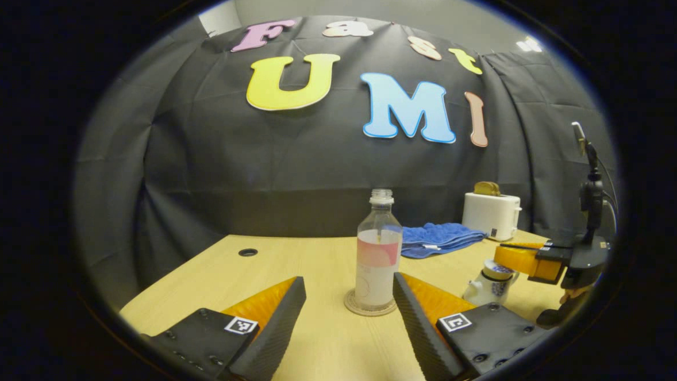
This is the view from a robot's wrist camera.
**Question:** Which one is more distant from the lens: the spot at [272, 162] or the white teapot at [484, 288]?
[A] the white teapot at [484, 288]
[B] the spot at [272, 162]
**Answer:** B

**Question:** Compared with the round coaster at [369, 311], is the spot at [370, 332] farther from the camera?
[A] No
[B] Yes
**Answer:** A

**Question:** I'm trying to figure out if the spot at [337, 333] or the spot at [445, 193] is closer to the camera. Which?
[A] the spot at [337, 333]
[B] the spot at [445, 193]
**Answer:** A

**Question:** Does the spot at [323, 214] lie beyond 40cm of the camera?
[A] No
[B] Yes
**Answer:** B

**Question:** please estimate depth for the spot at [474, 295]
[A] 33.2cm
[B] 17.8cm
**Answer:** B

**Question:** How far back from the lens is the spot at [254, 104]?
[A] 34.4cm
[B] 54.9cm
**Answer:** B

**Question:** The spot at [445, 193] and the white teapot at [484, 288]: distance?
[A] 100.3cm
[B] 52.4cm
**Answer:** B

